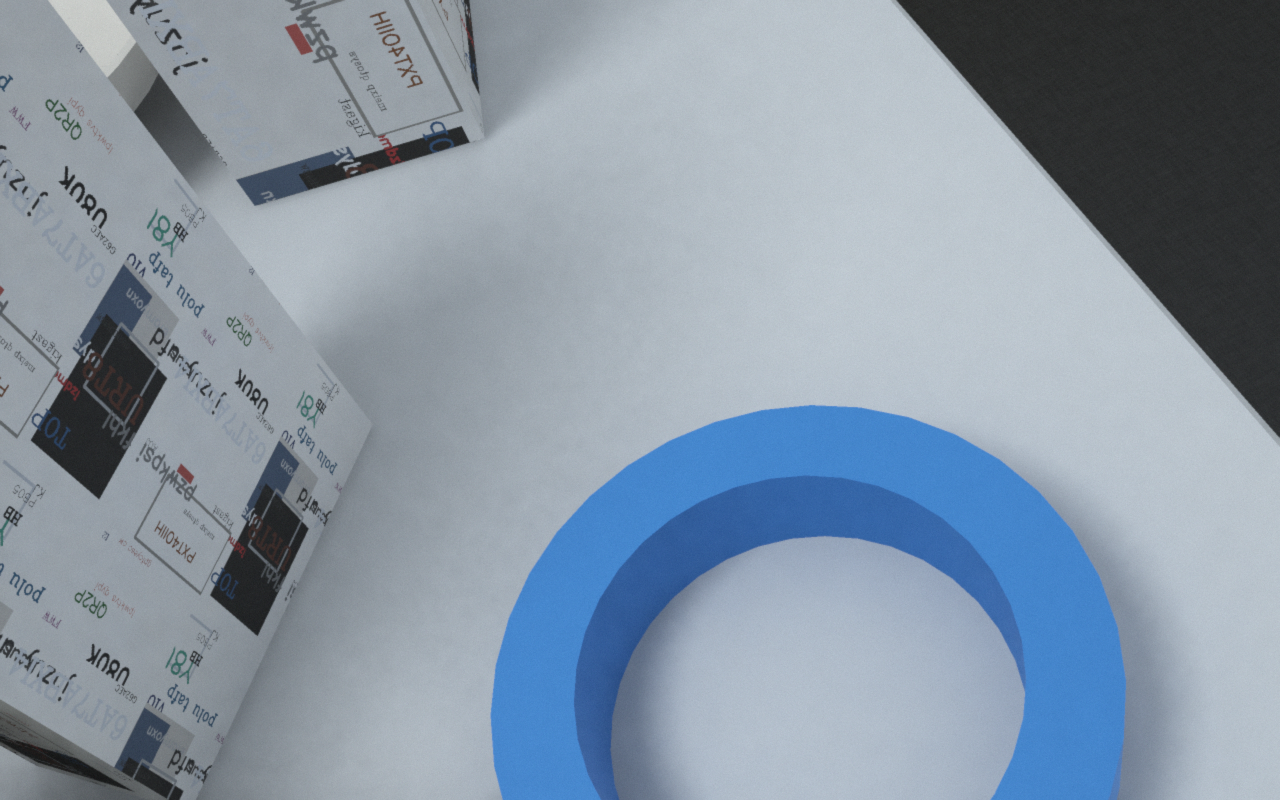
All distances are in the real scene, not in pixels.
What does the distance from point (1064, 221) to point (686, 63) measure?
0.108 meters

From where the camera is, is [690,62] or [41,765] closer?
[41,765]

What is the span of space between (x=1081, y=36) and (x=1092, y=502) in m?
1.117

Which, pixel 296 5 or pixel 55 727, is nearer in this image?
pixel 55 727

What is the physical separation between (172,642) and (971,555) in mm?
148

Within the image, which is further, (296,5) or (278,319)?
(296,5)

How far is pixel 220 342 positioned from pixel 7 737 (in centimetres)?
8.5

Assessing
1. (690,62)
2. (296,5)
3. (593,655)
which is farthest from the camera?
(690,62)

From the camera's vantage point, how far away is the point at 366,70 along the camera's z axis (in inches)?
13.29

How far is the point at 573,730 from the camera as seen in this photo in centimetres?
24.1

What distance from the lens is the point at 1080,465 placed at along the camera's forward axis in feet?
0.886

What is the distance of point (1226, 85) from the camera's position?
47.52 inches

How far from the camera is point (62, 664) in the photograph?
0.239 m

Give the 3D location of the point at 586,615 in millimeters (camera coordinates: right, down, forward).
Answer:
(-10, 39, 252)

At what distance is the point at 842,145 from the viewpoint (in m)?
0.330

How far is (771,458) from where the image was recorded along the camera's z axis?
0.853 feet

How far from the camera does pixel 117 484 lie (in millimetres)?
246

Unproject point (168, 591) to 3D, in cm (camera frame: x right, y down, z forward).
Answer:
(-8.8, 3.6, 26.2)

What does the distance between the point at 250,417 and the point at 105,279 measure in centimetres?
4.9

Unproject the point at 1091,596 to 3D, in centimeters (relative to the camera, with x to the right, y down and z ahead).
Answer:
(7.4, 3.2, 23.0)

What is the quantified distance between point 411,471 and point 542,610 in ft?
0.221

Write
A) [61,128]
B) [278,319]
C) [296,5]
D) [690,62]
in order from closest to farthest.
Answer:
1. [61,128]
2. [278,319]
3. [296,5]
4. [690,62]

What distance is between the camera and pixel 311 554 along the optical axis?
303 millimetres
